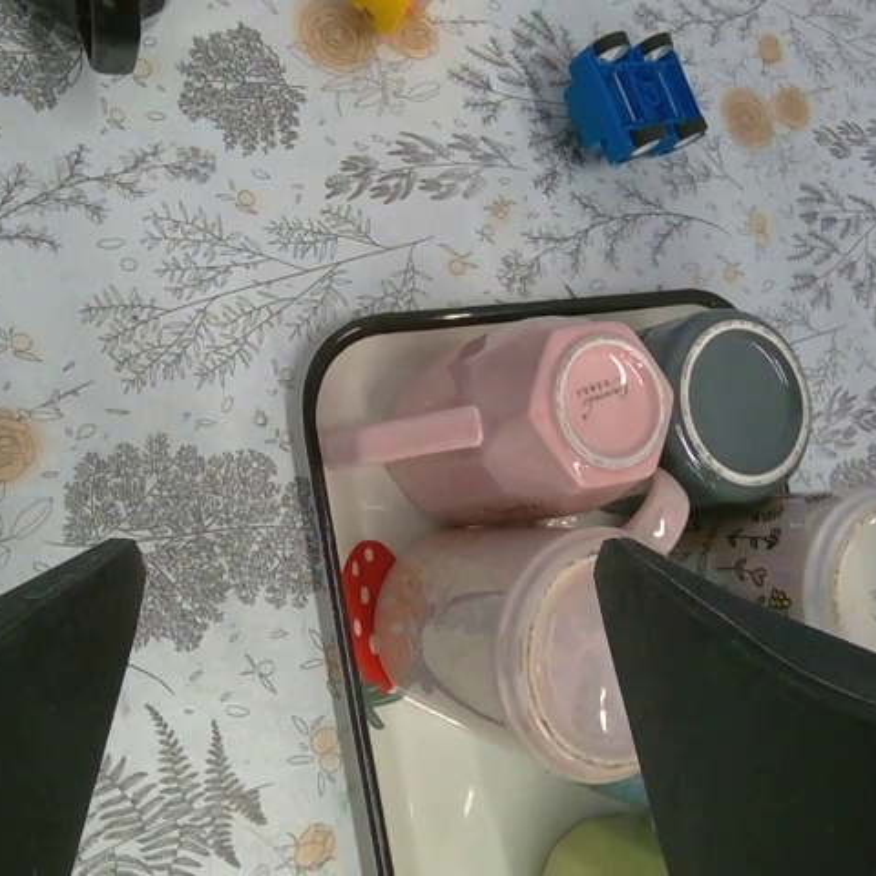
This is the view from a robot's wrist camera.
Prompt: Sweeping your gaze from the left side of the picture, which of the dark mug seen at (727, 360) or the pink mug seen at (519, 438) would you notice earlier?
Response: The pink mug

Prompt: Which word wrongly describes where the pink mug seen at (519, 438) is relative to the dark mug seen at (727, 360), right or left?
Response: Right

